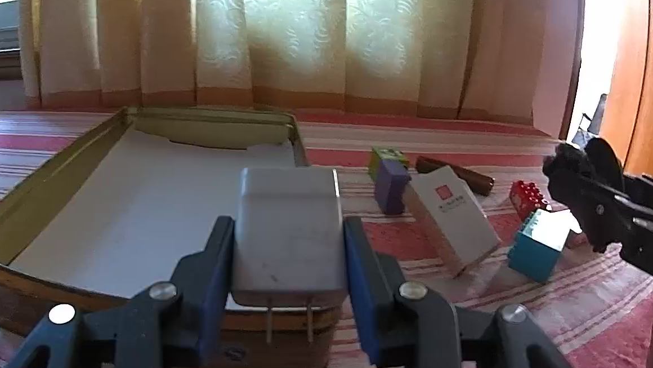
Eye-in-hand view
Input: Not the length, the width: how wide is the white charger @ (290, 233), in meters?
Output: 0.034m
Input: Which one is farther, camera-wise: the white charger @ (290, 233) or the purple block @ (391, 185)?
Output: the purple block
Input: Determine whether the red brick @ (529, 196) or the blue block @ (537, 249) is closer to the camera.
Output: the blue block
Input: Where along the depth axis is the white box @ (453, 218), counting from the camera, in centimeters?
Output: 21.6cm
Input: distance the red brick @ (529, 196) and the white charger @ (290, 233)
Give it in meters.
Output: 0.313m
